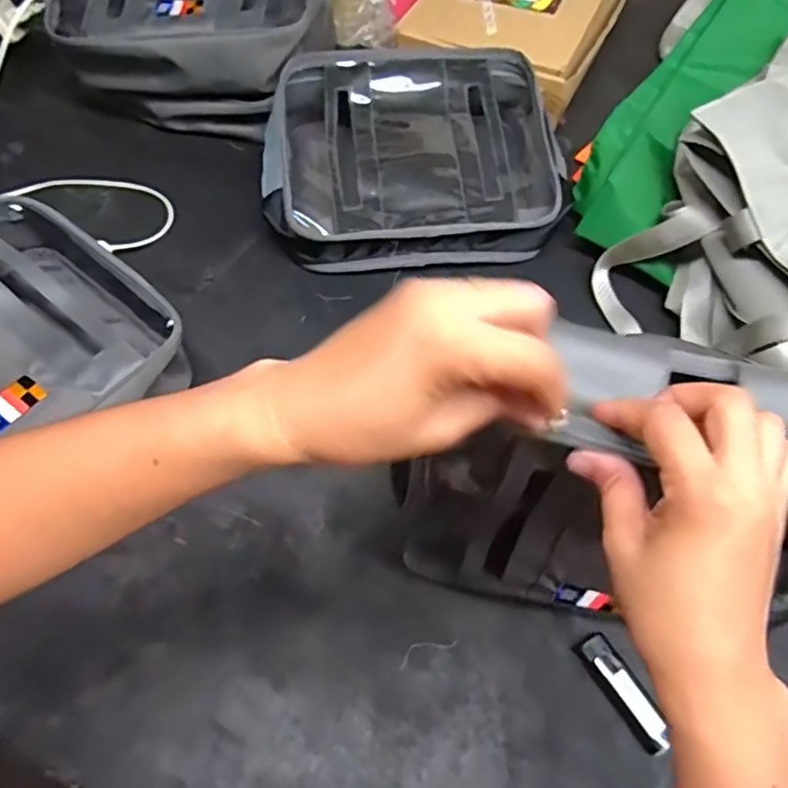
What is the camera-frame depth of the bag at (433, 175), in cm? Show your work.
Edge pixels: (263, 161), (565, 161)
Actual size across the line of sight: about 31.2 cm
Apparent size = 565 - 263 = 302 px
Focal length: about 610 px
Distance from the camera = focal length * actual size / apparent size = 610 * 31.2 / 302 = 63.0 cm
